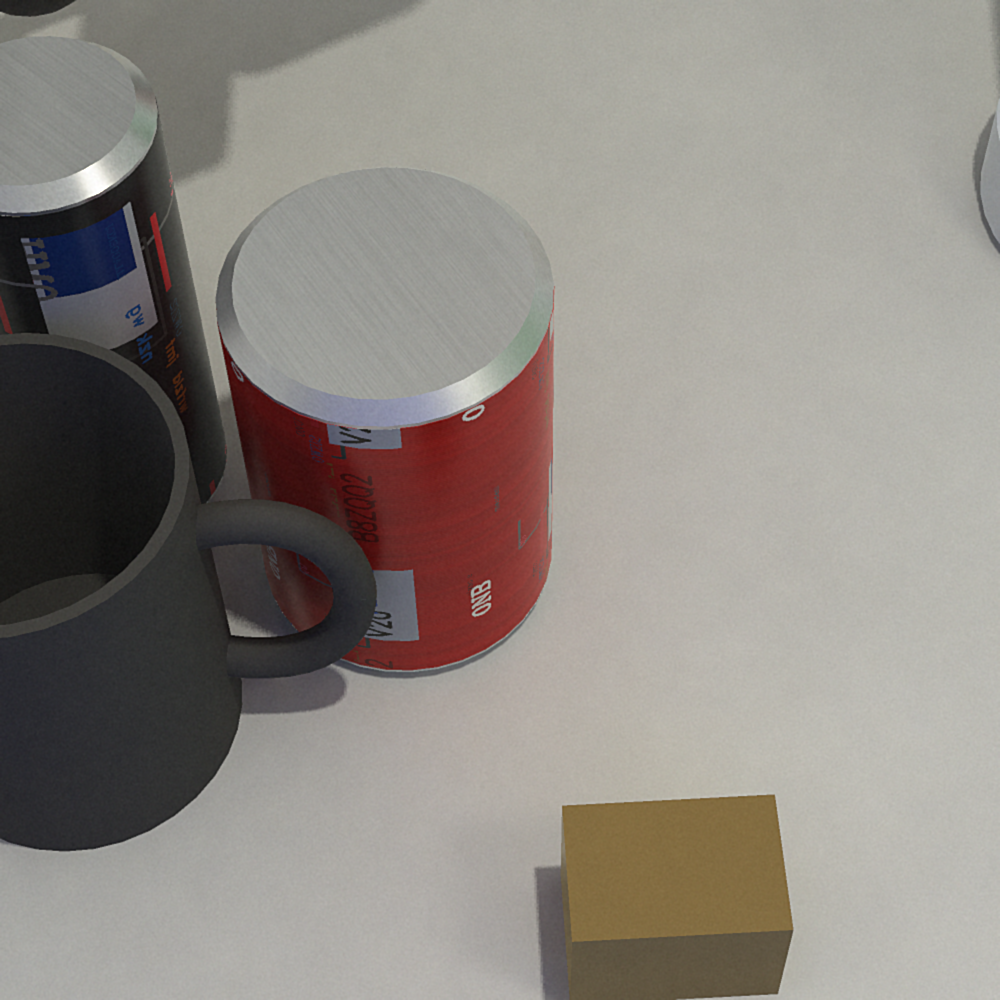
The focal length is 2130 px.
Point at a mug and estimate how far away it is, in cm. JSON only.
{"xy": [154, 637], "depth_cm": 45.4}
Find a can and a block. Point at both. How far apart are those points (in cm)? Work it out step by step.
Can: pixel (100, 226), depth ≈ 45.8 cm
Block: pixel (674, 899), depth ≈ 45.8 cm
Gap in the image plane ≈ 19.0 cm
Depth gap = 45.8 - 45.8 = 0.0 cm
Distance = √(gap in the image plane² + depth gap²) = √(19.0² + 0.0²) = 19.0 cm
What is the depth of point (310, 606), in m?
0.516
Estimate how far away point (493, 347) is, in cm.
45.1
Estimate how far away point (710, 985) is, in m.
0.477
